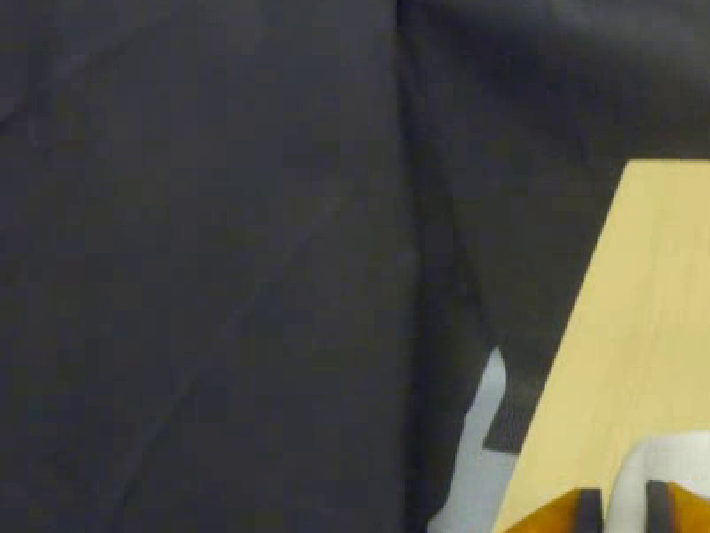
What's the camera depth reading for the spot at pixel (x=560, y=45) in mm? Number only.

808

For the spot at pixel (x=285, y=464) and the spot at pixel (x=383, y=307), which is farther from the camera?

spot at pixel (x=383, y=307)

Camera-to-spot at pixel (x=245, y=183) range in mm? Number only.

786

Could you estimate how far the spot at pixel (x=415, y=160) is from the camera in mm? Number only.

1048

